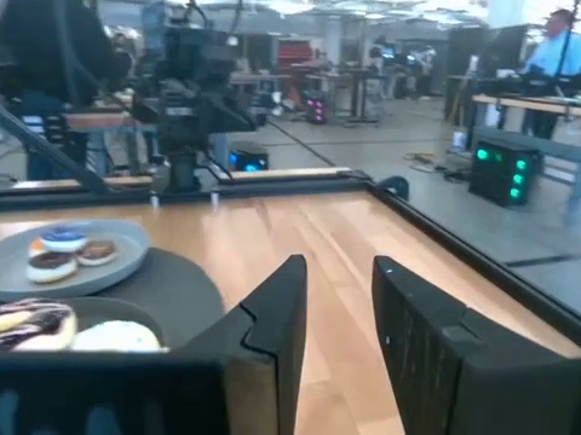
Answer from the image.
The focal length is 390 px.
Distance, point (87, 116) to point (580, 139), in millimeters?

3807

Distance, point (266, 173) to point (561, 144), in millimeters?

3473

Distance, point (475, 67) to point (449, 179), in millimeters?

1325

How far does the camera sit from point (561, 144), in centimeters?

331.3

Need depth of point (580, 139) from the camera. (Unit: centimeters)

331.0

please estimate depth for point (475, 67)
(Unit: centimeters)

429.0

